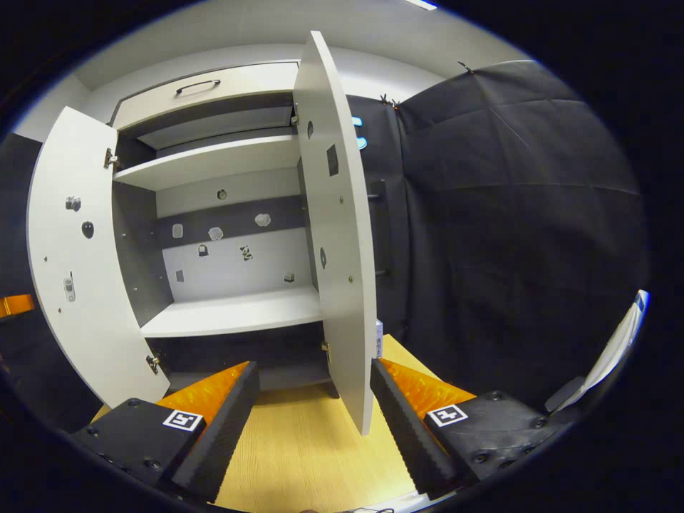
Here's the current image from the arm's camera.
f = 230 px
1. what depth is the surface at (261, 249) at
26.8 in
2. Estimate depth: the surface at (471, 335).
31.3 in
3. For this image, is the camera closer to the surface at (181, 360) or not, when compared with the surface at (127, 281)? True or false?
False
4. Report the depth value at the surface at (443, 327).
36.6 in
5. Distance of the surface at (261, 249) relative to the surface at (432, 308)?
31.6 in
6. Please tell me the depth of the surface at (432, 308) as seen from the camera.
38.7 in
